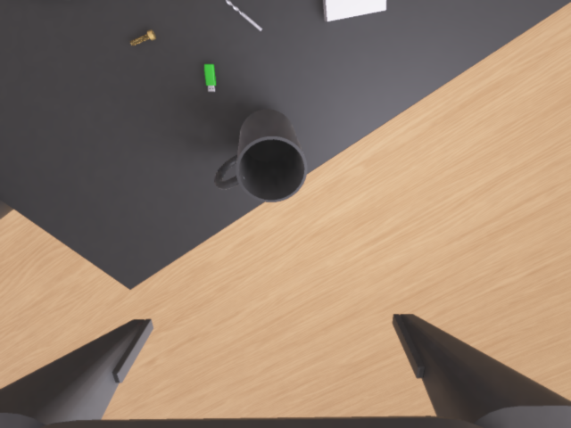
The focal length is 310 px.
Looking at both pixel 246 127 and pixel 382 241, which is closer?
pixel 246 127

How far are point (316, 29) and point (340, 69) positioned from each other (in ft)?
0.170

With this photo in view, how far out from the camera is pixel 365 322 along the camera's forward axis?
6.417 ft

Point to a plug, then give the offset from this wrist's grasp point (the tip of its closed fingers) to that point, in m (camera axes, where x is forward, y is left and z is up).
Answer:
(210,77), offset (0.235, 0.082, 0.202)

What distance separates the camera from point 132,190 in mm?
430

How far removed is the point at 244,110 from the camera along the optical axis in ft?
1.270

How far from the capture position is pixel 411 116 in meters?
1.279

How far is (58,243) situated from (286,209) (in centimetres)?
109.2

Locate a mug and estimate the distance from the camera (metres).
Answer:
(266, 160), 0.420 metres

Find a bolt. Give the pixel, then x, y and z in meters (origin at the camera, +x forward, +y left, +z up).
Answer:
(144, 37), at (0.331, 0.152, 0.191)

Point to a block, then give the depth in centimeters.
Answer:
[351,8], 32.7 centimeters

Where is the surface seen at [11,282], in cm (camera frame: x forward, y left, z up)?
(153.9, 137.9, -34.3)

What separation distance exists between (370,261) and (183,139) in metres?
1.467

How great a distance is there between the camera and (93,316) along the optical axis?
1.716m

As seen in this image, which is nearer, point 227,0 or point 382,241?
point 227,0

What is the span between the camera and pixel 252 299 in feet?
5.759

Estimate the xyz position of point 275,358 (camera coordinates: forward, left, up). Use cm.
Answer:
(207.2, 6.9, -98.1)

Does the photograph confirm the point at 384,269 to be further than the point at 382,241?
Yes

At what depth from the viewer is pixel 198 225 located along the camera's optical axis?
470 millimetres

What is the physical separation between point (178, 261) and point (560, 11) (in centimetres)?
189.6

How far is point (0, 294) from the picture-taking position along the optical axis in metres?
1.574
